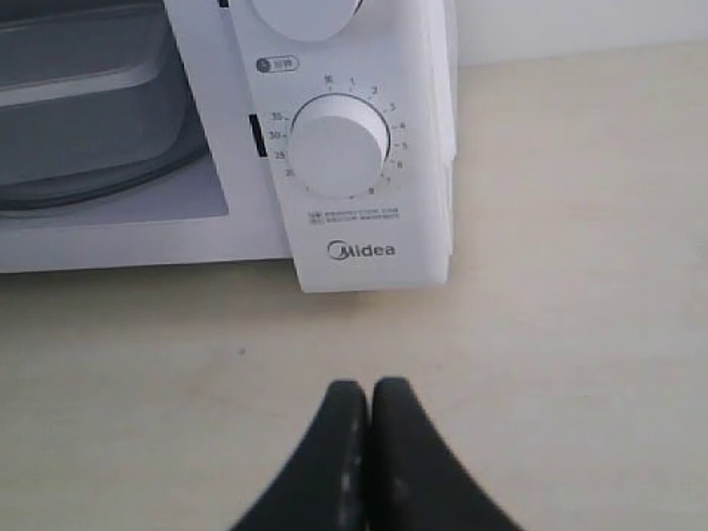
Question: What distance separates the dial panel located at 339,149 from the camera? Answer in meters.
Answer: 0.327 m.

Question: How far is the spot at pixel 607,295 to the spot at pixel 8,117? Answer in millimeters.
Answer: 357 mm.

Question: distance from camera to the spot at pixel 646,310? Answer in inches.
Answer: 14.9 in.

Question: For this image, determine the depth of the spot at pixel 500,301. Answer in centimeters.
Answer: 40.3 cm.

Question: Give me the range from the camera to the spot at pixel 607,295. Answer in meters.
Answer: 0.392 m.

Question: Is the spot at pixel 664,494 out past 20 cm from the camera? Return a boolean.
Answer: True

